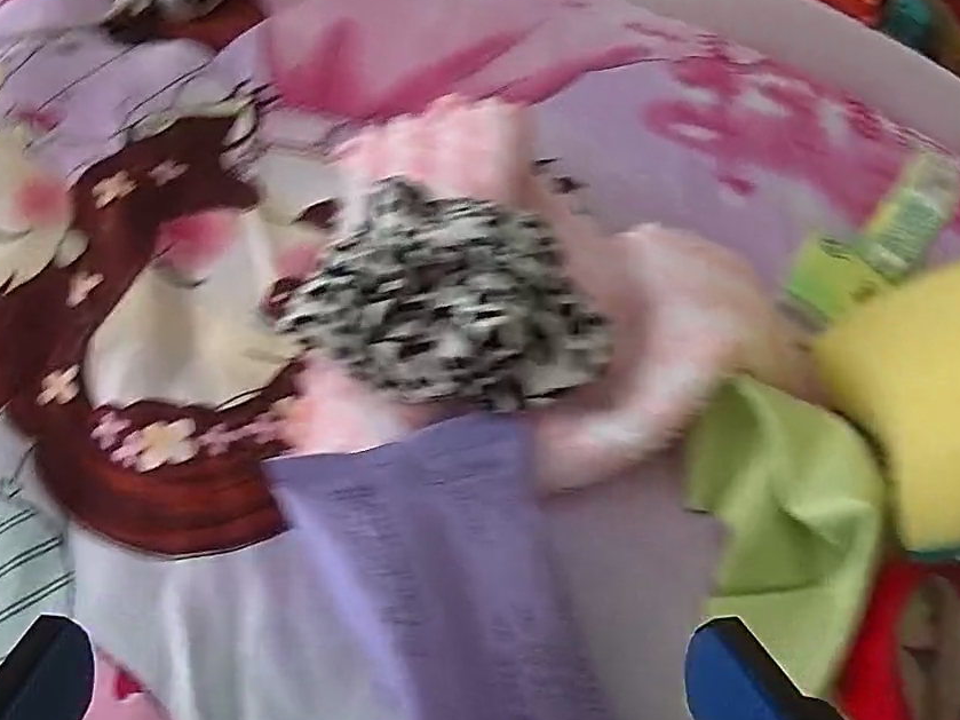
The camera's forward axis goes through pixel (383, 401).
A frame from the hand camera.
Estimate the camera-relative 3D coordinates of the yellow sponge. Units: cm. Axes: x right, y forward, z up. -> [13.3, 13.8, 1.3]
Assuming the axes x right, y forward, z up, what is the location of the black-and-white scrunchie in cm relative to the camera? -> [1.4, 16.7, 3.0]
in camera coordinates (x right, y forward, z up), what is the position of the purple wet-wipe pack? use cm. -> [0.8, 15.2, -2.5]
